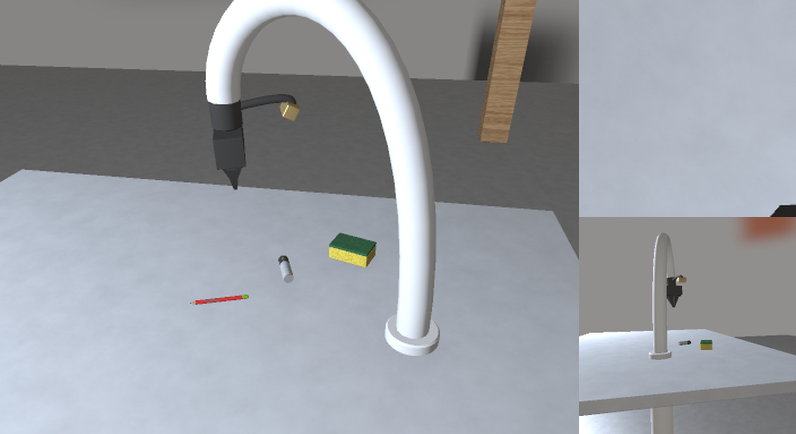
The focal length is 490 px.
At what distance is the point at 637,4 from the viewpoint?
0.35m

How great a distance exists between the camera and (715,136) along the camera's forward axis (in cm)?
38.3

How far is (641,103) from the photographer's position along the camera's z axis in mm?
384

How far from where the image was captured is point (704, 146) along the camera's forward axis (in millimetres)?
389

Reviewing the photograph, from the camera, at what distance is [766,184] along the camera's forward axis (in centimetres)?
39.2

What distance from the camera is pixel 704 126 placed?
0.38 metres
